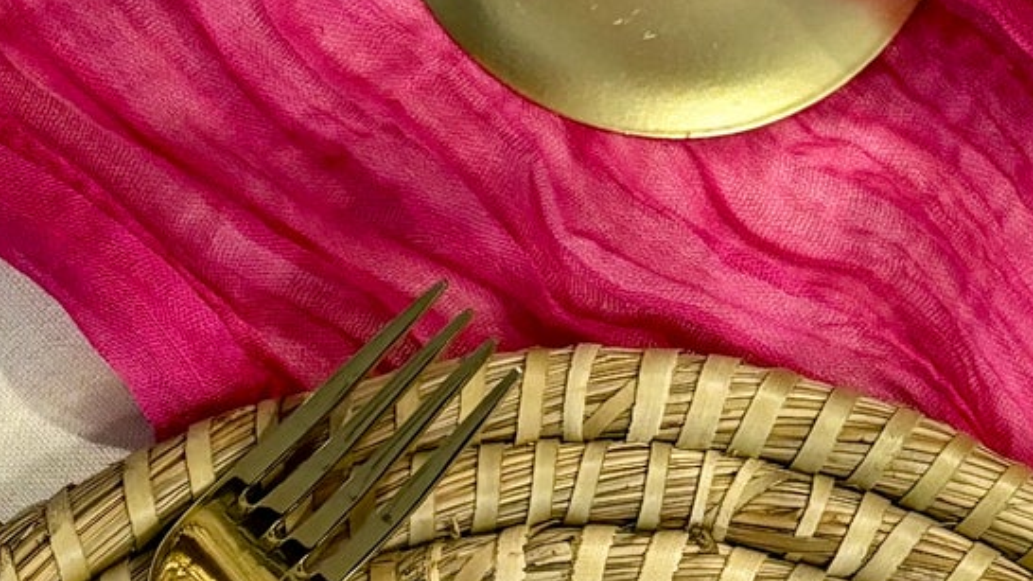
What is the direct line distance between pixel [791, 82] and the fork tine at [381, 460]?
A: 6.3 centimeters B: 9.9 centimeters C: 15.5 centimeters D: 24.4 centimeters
B
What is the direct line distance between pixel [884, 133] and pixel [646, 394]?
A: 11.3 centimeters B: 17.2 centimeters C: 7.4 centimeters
C
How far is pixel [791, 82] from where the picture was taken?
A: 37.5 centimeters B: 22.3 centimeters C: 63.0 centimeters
C
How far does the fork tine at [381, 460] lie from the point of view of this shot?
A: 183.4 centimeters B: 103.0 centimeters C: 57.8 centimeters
C
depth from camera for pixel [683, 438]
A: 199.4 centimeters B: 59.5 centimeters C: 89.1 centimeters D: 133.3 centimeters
B
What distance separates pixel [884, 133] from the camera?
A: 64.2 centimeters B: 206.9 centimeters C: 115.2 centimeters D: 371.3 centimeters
A
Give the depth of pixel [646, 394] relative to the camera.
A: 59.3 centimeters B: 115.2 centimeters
A
